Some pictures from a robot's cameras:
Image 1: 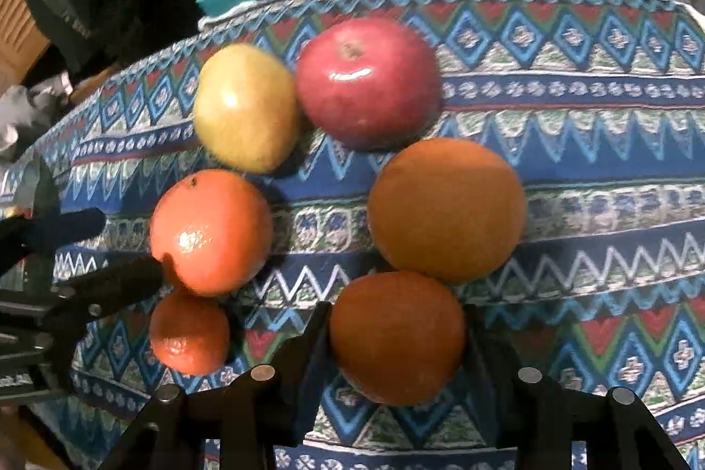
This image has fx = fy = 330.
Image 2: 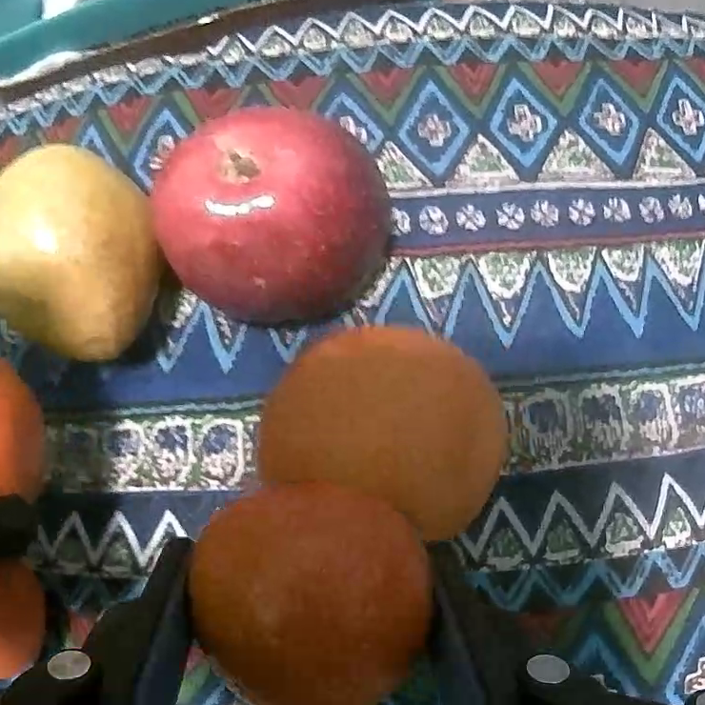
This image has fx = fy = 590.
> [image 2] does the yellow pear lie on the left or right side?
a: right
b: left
b: left
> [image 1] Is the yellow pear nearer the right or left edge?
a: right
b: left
b: left
